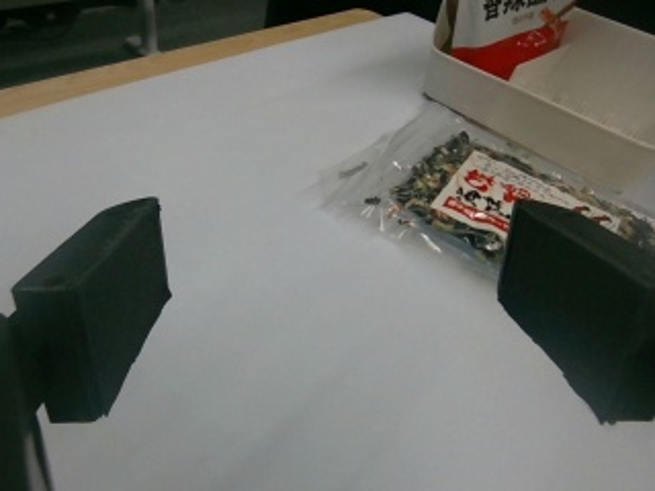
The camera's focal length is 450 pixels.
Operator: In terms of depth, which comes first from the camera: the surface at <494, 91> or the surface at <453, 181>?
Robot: The surface at <453, 181>
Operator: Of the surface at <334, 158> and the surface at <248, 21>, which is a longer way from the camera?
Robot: The surface at <248, 21>
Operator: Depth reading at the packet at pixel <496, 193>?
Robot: Approximately 33.4 centimetres
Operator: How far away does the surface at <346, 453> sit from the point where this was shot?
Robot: Approximately 19.6 centimetres
